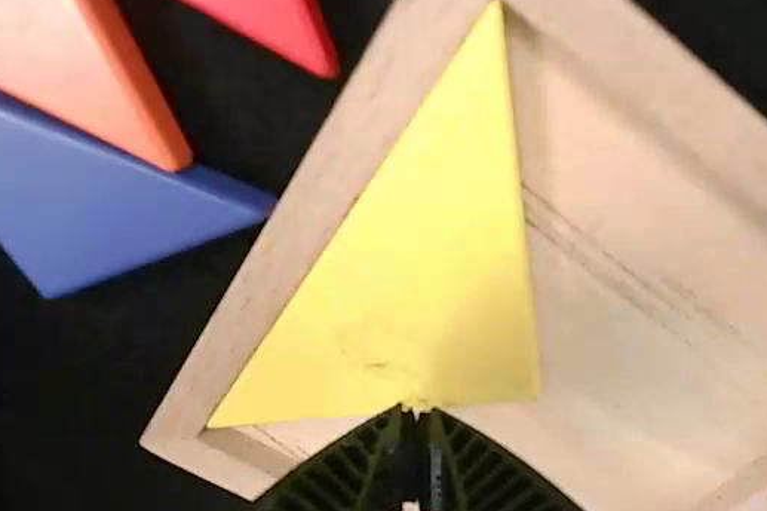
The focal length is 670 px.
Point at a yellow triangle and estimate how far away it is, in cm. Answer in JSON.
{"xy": [422, 285], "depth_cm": 12.7}
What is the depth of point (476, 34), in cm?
10.3
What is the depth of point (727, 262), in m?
0.12
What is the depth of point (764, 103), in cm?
11.0
